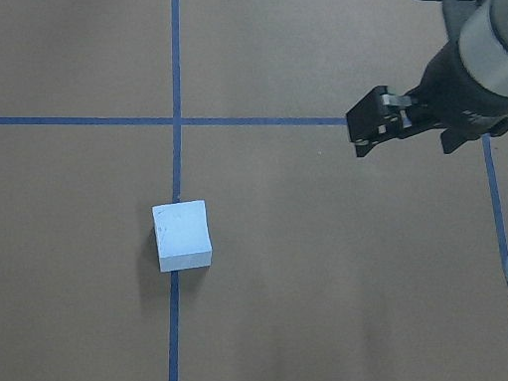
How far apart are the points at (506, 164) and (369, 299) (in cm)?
25.9
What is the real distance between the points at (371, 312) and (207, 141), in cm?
29.2
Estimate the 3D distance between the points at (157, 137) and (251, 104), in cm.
13.0
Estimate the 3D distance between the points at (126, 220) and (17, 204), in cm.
13.7
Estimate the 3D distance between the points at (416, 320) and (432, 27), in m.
0.412
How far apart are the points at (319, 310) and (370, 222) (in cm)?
13.0
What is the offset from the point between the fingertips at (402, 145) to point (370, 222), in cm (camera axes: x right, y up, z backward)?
1.2, -8.0, -16.9
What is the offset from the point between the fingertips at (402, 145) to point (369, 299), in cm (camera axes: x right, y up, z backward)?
0.2, -17.1, -13.6
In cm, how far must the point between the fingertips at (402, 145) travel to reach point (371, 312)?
22.7
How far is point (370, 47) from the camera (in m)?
0.941
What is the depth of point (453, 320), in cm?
81.3
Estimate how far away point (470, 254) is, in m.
0.844
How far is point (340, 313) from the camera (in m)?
0.816
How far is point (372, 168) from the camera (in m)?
0.881
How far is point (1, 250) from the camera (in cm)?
83.4
